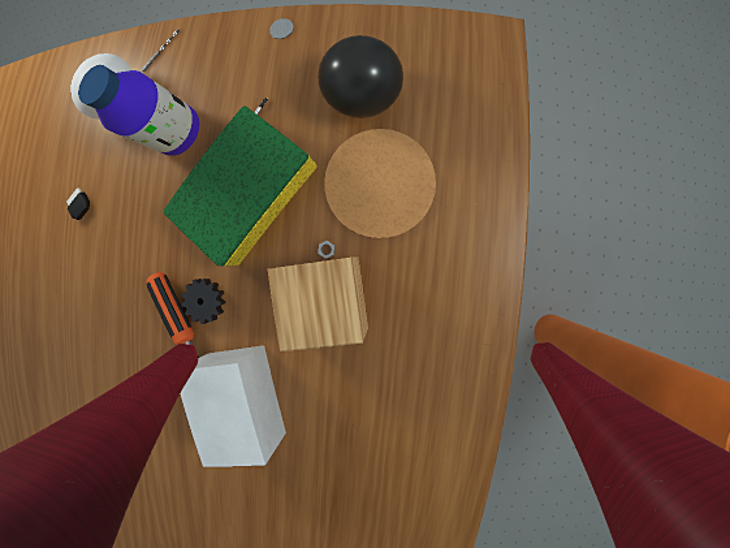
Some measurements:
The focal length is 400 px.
Taking depth into account, what's the distance between the block near (318, 303) and the gear near (203, 301)?
Answer:
12.1 cm
I'd like the distance from the camera to point (266, 272).
Answer:
33.3 cm
Tell me the distance from the viewpoint to the block near (318, 303).
Answer:
27.1 cm
Which is closer: the coaster near (380, 182), the ball near (361, 77)?
Answer:
The ball
How far does the screwdriver near (169, 309) lie from the point of view of this shot?
Answer:
32.0 cm
